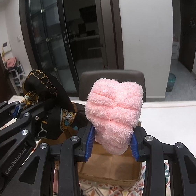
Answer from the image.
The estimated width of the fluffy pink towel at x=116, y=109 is 5.2 centimeters.
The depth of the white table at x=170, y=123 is 37.4 centimeters.
